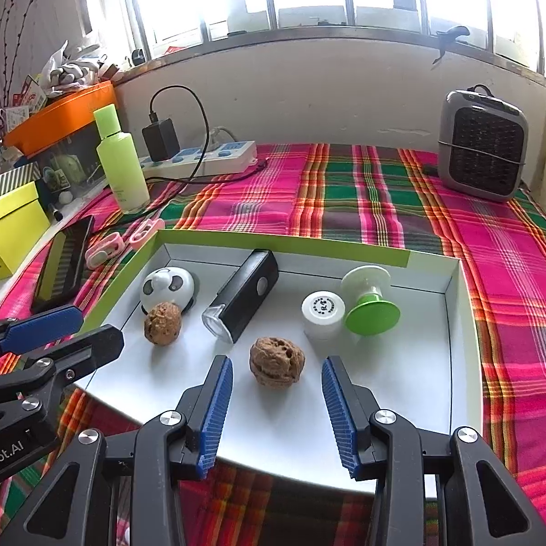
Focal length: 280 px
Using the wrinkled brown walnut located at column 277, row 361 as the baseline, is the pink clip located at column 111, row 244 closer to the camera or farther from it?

farther

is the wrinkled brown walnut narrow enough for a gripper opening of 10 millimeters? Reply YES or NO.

NO

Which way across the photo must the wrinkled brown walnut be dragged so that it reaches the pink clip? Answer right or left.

left

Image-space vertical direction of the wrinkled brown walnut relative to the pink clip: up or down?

down

